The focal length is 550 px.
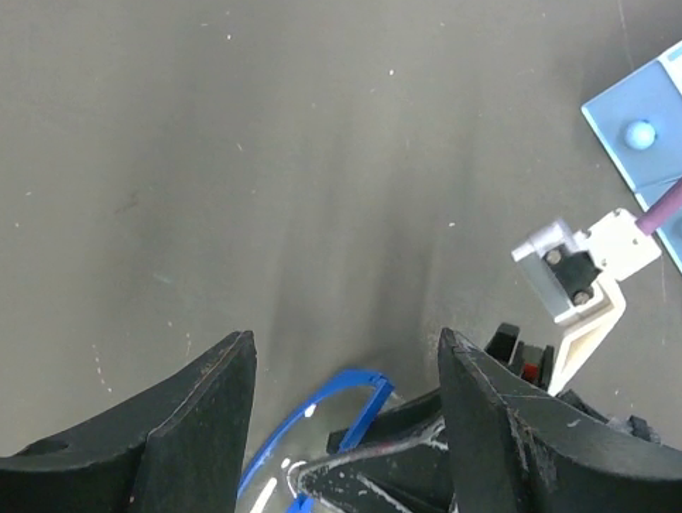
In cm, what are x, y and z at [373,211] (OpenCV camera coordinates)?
(2.1, -2.9, 35.3)

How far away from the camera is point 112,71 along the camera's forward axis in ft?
1.060

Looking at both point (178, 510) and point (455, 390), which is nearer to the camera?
point (178, 510)

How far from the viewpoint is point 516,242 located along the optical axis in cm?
37.5

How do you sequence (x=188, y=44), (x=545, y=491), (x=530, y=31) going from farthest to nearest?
(x=530, y=31)
(x=188, y=44)
(x=545, y=491)

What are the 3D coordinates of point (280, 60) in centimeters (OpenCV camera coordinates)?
(-3.8, -12.2, 34.8)

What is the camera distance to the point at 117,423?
8.4 centimetres

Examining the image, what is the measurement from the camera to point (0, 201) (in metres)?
0.302

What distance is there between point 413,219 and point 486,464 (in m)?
0.272

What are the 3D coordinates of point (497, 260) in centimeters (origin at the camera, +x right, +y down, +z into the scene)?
(10.5, 0.3, 37.1)

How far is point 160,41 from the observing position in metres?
0.331

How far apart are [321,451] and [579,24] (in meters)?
0.349

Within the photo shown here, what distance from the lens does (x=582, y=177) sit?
39.2 cm

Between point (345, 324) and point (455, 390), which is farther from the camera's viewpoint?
point (345, 324)

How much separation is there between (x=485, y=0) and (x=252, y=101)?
181mm

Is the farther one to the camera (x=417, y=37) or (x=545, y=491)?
(x=417, y=37)

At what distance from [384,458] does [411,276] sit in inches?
5.29

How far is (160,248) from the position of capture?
0.320 m

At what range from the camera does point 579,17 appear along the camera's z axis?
403 mm

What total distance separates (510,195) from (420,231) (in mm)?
71

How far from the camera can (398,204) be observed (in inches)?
14.08

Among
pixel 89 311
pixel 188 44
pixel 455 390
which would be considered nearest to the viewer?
pixel 455 390

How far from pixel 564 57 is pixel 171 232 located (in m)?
0.299
